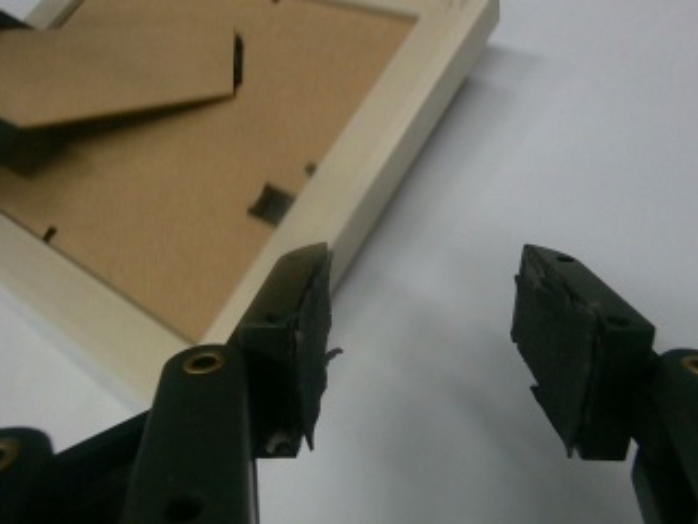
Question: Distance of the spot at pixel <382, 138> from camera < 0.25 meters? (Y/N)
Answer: Y

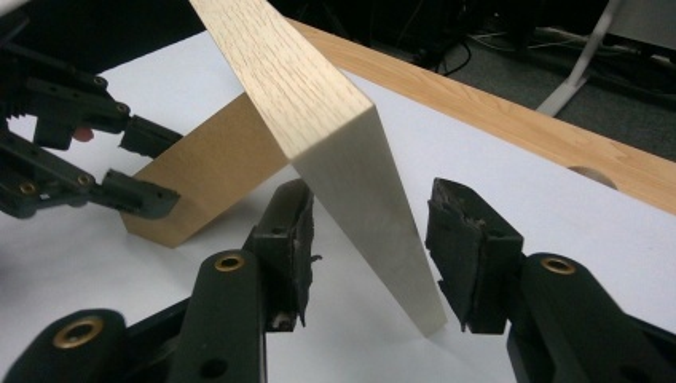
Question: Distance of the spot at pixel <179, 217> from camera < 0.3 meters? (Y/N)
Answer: Y

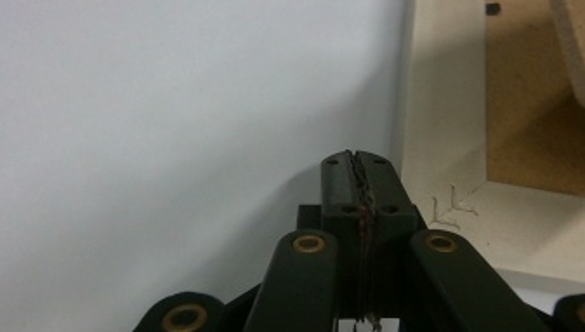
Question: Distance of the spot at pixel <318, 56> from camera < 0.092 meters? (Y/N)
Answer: N

